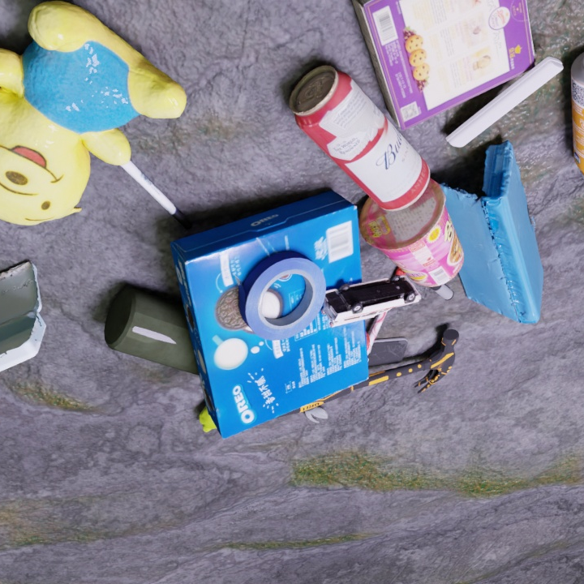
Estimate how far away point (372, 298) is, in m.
0.796
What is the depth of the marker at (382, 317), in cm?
95.3
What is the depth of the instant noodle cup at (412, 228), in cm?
83.3
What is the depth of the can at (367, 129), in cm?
74.3
